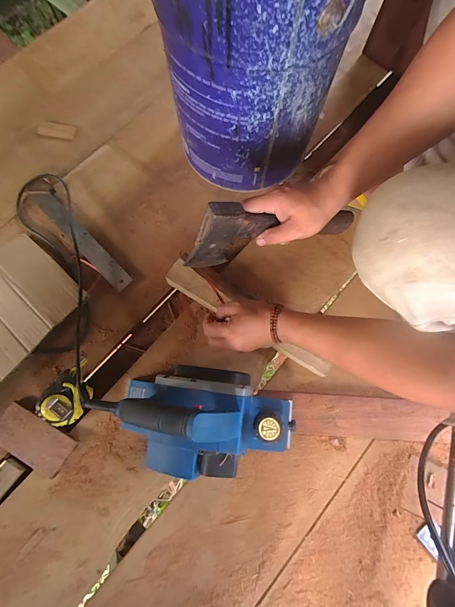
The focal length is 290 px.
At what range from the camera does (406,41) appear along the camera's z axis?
0.63 m

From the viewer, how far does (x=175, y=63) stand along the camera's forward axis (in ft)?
1.36

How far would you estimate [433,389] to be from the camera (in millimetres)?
275

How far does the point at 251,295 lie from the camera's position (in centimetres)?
54.5

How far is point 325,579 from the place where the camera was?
0.44 meters

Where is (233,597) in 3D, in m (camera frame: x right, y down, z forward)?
(0.009, 0.439, 0.432)

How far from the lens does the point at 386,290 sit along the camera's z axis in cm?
27.1

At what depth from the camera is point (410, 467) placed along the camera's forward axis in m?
0.47

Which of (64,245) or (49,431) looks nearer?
(49,431)

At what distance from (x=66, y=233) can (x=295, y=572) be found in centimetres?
70.3

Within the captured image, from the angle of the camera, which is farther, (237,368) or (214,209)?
(237,368)

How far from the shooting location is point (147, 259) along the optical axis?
571mm

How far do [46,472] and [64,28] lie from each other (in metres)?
0.98

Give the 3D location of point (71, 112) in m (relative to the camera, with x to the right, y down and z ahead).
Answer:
(-0.350, -0.426, 0.655)

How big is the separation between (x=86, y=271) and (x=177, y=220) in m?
0.20

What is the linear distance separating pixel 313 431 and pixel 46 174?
0.71m

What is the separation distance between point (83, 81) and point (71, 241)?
1.397 ft

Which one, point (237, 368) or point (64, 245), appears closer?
point (237, 368)

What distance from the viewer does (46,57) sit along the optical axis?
68.4 centimetres

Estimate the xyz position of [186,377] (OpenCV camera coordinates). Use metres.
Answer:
(-0.062, 0.112, 0.439)

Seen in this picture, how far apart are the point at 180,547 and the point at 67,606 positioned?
178 mm
